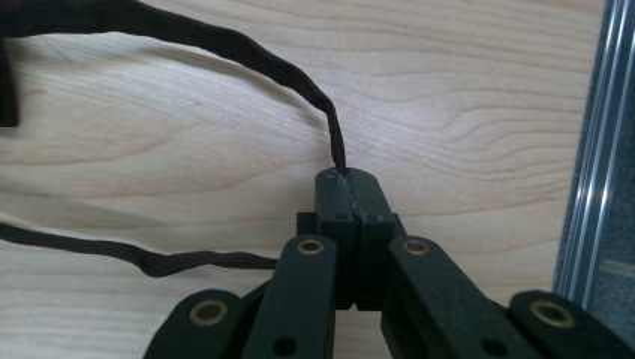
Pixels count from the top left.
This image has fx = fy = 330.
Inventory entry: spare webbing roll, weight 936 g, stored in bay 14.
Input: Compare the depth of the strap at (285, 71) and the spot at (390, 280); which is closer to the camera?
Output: The spot at (390, 280).
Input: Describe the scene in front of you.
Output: Your dark jointed gripper reaches in from the bottom, its fingertips closed on a thin dark strip that curves away to the upper left. A second dark strip runs in from the left and passes behind the gripper, all above a pale wood-grain surface. Along the right edge is part of a bluish-grey object with a shiny, ridged border.
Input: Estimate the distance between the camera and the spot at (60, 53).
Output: 11.2 centimeters.
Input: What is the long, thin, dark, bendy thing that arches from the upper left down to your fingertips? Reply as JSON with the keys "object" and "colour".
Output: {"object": "strap or cord", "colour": "black or dark brown"}
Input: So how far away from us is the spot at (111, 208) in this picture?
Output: 11.4 centimeters.
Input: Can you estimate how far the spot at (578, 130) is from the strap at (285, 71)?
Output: 11.5 centimeters.
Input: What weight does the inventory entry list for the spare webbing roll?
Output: 936 g
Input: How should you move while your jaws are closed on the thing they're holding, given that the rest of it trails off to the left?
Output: Slowly, without yanking it
